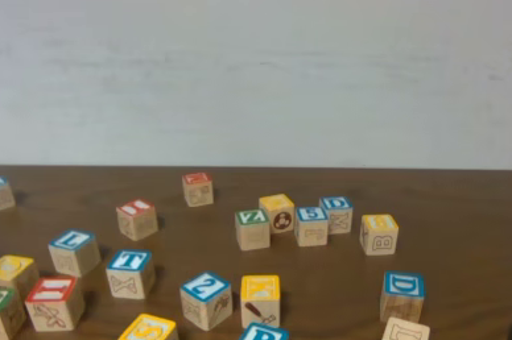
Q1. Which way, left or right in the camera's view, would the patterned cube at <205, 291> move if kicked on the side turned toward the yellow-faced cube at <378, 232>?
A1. left

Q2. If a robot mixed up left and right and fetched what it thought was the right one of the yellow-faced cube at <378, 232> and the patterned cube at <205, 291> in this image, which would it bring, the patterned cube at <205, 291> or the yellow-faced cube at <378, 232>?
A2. the patterned cube

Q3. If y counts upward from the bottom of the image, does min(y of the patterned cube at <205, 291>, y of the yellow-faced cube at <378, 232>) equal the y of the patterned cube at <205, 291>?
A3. yes

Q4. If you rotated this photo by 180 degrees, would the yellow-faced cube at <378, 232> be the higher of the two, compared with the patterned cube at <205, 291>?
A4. no

